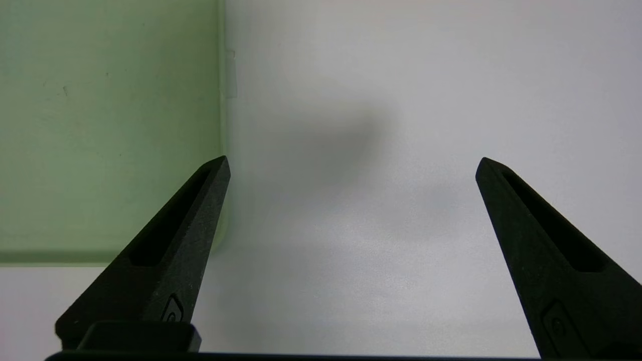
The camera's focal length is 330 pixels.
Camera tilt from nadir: 3 degrees
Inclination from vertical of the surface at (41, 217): 89 degrees
